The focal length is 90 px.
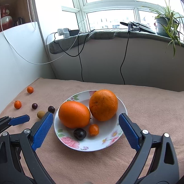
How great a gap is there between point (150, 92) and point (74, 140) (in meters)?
0.28

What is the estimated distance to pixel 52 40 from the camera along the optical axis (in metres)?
0.50

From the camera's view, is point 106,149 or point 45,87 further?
point 45,87

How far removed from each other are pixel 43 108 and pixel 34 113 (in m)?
0.04

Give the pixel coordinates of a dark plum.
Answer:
[79, 134]

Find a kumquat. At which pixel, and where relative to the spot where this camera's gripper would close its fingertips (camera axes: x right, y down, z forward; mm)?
(93, 129), offset (14, 48, 46)

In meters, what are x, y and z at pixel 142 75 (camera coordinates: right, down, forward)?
(0.258, -0.082, 0.388)

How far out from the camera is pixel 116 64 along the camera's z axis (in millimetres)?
403

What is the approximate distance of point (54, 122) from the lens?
19.3 centimetres

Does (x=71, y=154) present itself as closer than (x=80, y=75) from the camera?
Yes

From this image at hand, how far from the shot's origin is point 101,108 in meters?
0.18

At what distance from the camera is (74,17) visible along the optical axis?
0.78 meters

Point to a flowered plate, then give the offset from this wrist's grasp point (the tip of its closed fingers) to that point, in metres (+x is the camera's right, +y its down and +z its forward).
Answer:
[106, 139], offset (0.040, 0.063, 0.027)

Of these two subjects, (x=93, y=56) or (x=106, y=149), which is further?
(x=93, y=56)

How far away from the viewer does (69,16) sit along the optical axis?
0.69 metres

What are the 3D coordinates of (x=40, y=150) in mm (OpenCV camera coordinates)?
(-126, 152, 154)

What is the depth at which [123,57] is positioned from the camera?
37.0 centimetres

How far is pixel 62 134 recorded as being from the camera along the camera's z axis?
0.17 metres

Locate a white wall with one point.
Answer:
(0, 63)

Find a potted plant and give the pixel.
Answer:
(165, 24)

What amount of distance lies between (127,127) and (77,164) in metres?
0.14

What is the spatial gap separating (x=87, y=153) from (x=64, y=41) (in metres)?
0.52
